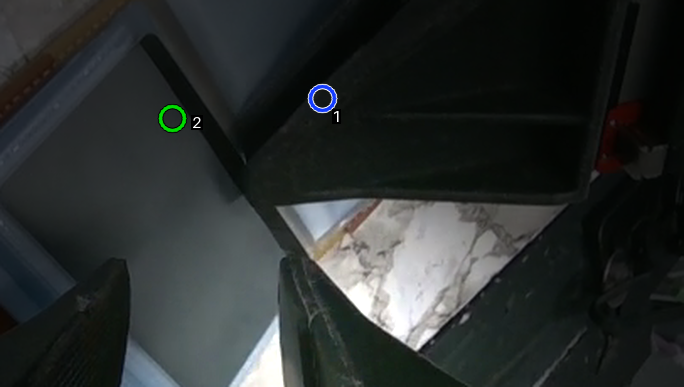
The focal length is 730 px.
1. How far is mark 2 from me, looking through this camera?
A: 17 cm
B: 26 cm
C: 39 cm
A: 17 cm
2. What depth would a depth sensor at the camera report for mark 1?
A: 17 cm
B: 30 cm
A: 17 cm
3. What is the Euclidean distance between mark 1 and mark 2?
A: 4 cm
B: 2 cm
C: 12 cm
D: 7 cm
A: 4 cm
